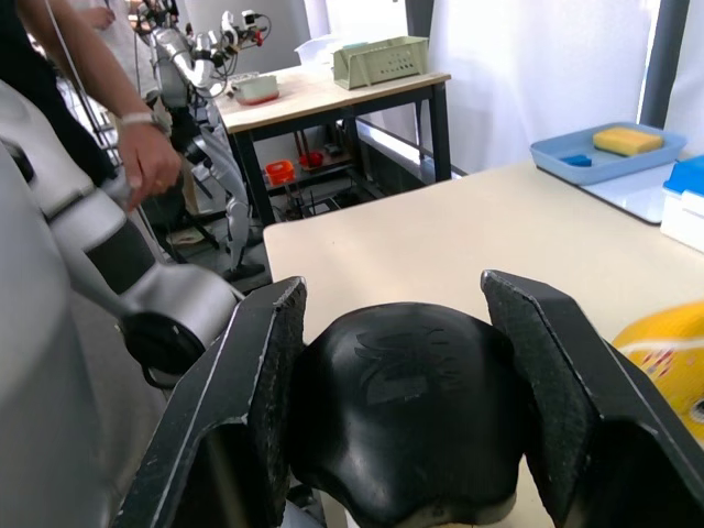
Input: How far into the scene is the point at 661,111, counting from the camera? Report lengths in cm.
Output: 89.7
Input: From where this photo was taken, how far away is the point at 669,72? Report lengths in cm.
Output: 86.3
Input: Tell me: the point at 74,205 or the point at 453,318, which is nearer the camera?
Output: point at 453,318
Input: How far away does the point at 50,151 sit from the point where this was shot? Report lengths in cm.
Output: 32.4
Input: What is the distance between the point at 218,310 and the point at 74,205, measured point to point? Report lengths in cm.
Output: 13.3
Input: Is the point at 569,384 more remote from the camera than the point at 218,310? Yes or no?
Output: No
